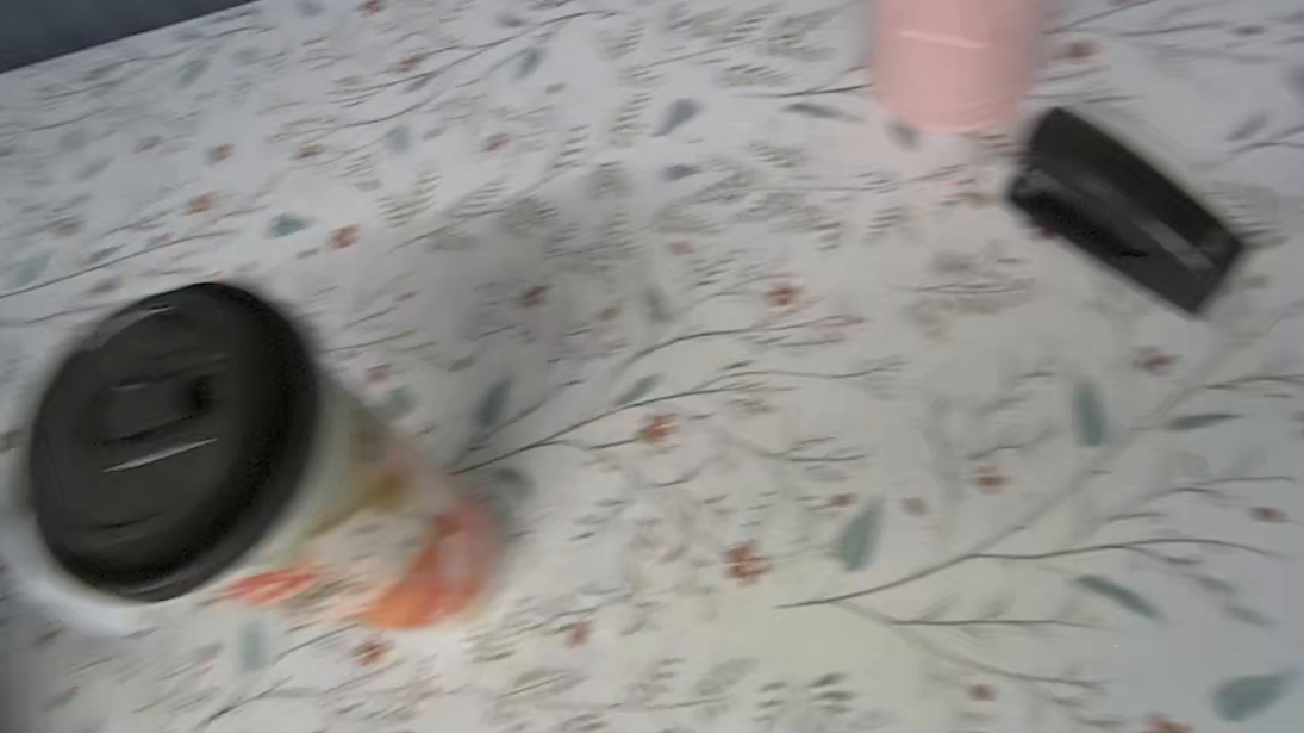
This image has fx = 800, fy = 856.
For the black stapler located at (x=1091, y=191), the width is 4.5 cm.
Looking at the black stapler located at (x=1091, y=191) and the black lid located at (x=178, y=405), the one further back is the black stapler.
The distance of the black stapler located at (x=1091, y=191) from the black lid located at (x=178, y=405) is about 35.0 cm.
